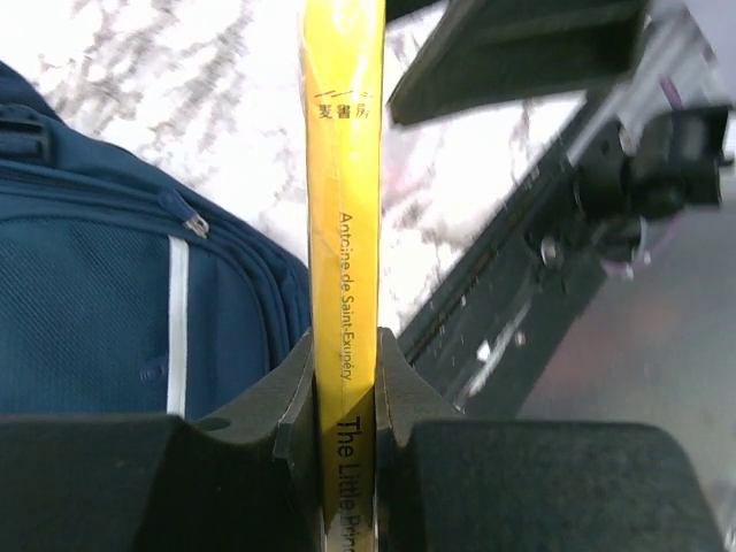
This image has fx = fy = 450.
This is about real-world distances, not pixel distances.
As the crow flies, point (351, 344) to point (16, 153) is 0.257 metres.
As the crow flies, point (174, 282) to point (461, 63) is 0.193 metres.
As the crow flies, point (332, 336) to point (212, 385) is 0.200 metres.
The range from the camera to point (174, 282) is 0.256 metres.
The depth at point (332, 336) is 0.090 metres.
